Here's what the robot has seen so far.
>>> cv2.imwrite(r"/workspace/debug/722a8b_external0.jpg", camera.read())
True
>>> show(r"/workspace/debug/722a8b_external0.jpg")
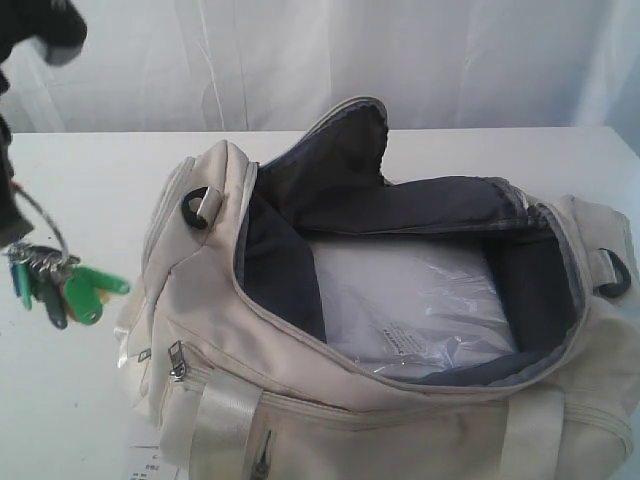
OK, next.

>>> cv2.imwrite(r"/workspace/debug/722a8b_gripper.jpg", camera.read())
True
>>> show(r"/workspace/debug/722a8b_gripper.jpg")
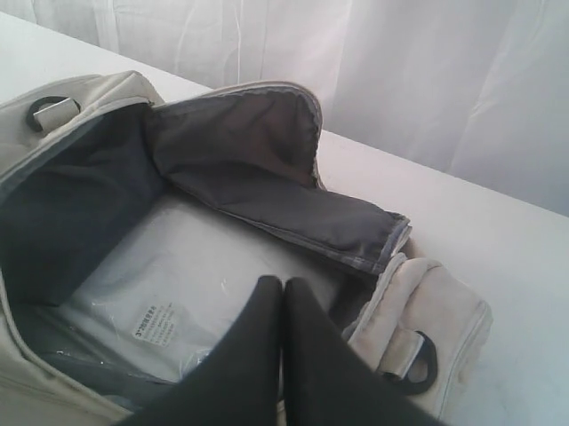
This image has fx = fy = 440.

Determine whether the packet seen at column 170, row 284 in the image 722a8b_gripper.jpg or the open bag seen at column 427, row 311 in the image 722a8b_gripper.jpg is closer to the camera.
the open bag
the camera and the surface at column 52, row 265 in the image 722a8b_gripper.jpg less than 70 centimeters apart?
yes
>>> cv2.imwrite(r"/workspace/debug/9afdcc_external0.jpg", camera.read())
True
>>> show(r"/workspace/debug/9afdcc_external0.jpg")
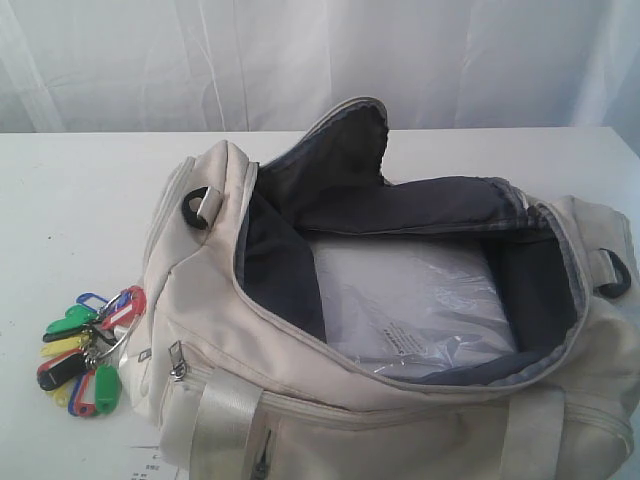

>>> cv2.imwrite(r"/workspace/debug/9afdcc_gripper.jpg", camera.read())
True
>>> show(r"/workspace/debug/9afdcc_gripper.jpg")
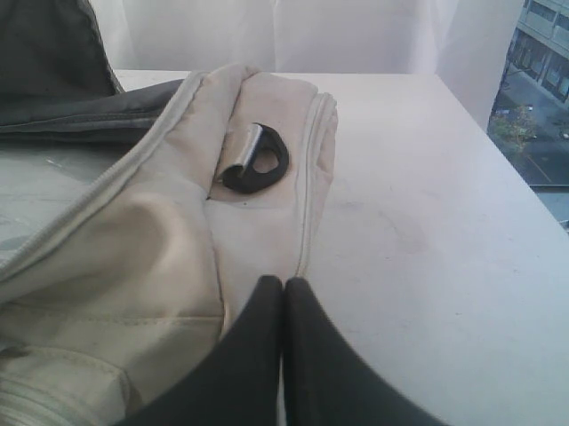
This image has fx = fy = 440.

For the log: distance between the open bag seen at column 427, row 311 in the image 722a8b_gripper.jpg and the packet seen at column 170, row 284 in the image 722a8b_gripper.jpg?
21.9 centimeters
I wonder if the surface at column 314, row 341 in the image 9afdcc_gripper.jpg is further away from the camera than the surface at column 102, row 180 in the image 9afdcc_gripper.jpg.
no
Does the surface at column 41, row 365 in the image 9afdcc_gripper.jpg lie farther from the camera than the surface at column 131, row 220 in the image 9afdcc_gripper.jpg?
no
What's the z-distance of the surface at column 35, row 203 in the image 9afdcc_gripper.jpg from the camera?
29.3 centimeters
